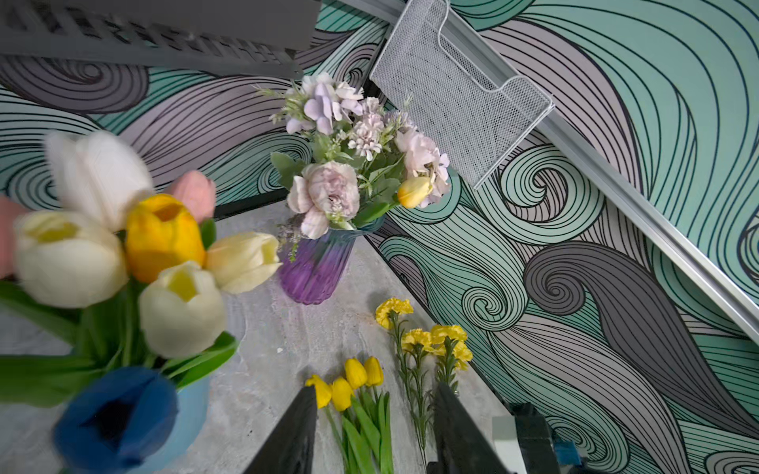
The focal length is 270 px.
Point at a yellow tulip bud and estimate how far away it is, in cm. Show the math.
Position in the image: (415, 190)
Edges: (400, 203), (427, 177)
Apparent span = √((427 − 400)² + (203 − 177)²) = 37 px
True span ≈ 4.4 cm
Depth = focal length × true span / apparent span = 270 × 4.4 / 37 = 32.1 cm
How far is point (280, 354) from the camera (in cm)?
42.2
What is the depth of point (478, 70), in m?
0.404
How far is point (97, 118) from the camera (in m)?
0.307
